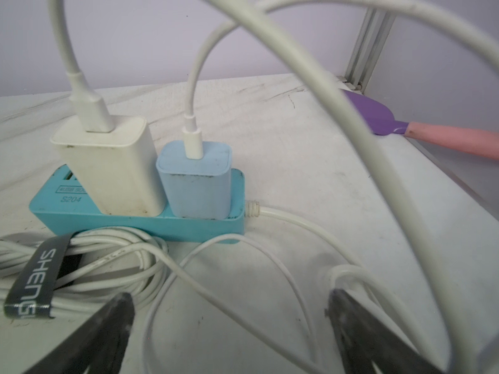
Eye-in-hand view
1. From the jaws, how far left or right is the blue power strip at <140, 223>?
66 millimetres to the left
2. From the jaws, how far left or right is the laptop charger at <108, 168>?
71 millimetres to the left
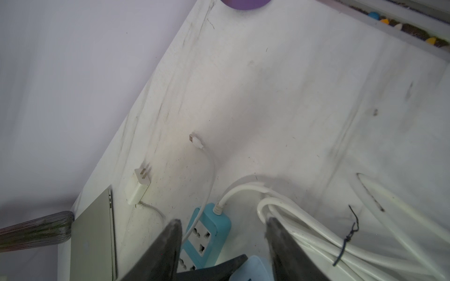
3. From the jaws, how far left or right is the small loose USB plug at <193, 140>?
55 millimetres to the left
4. From the jaws, how far left or right is the laptop charger at <137, 186>?
183 millimetres to the left
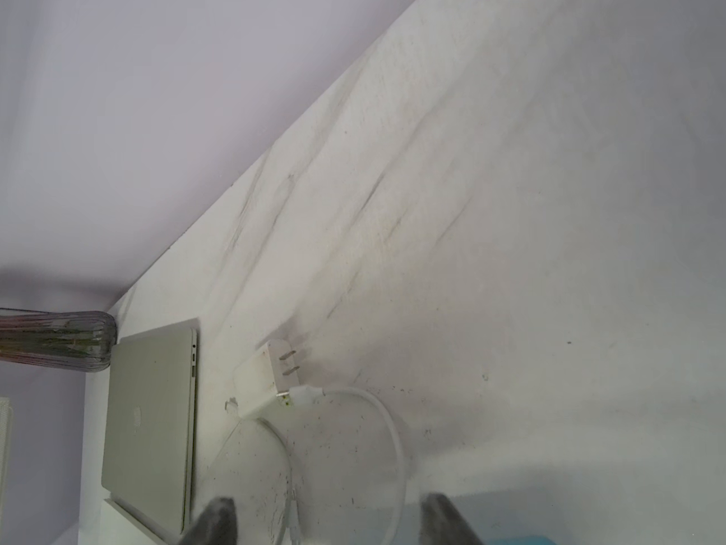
5. From the jaws, how far left or right is the laptop charger at <262, 381>?
54 millimetres to the left
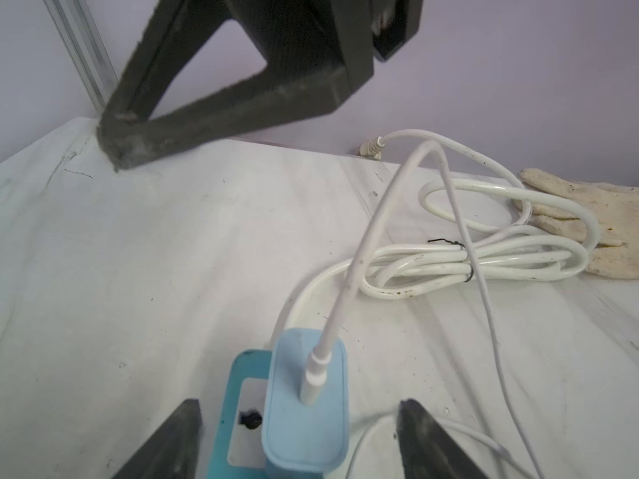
6. From the jaws, how far left or right is the light-blue block at <302, 439>?
1 millimetre to the left
